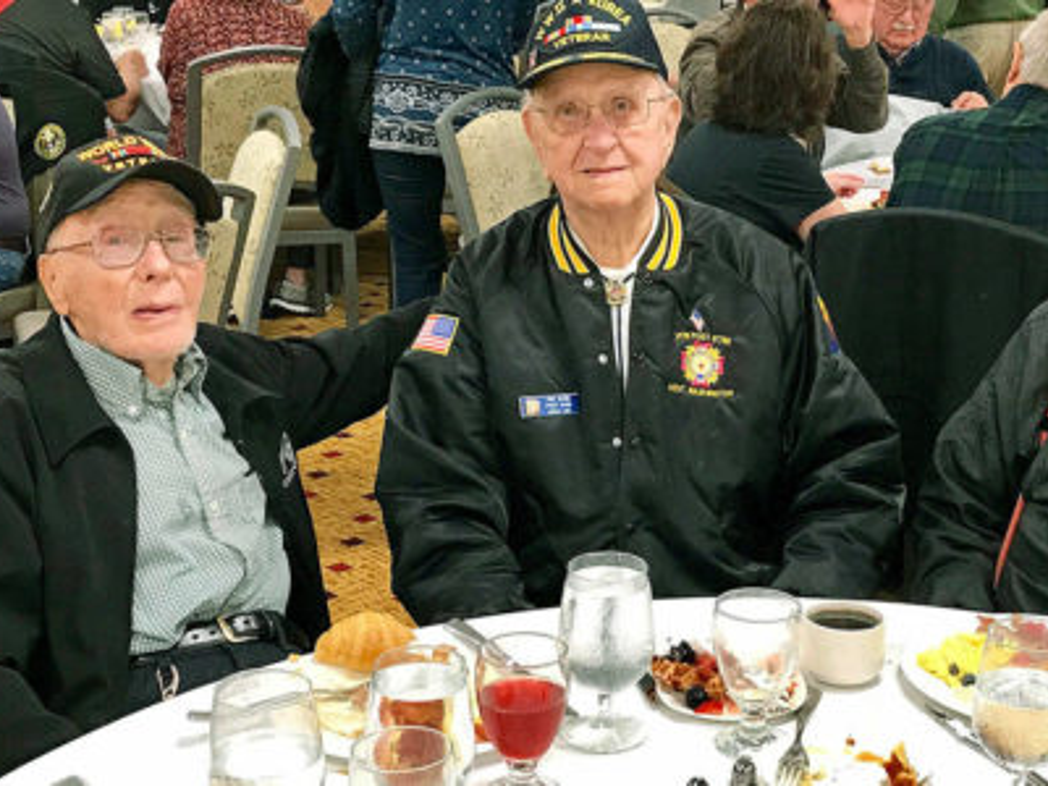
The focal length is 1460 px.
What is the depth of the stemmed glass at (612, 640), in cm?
144.8
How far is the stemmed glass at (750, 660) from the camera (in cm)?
142.8
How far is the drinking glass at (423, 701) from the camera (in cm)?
129.7
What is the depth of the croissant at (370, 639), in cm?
153.4
